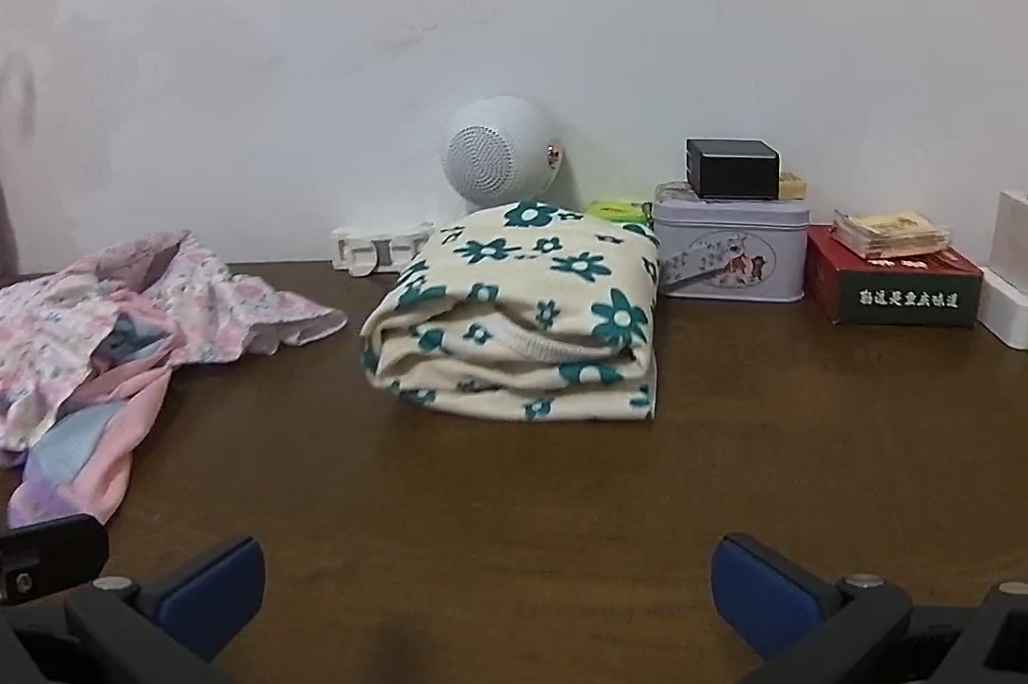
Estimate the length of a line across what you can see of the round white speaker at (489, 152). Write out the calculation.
Physical size ~ 8.2 cm
Endpoints: (440, 161), (559, 140)
Size in the image = sqrt((559 - 440)**2 + (161 - 140)**2) = 121 px
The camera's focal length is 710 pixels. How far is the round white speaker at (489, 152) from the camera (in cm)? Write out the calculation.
Depth = focal length * physical size / size in the image = 710 * 8.2 / 121 = 48.1 cm
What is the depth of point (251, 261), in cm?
63.4
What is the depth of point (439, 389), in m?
0.340
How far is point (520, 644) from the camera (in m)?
0.210
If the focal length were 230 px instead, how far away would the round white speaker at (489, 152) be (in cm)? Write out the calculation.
Depth = focal length * physical size / size in the image = 230 * 8.2 / 121 = 15.6 cm
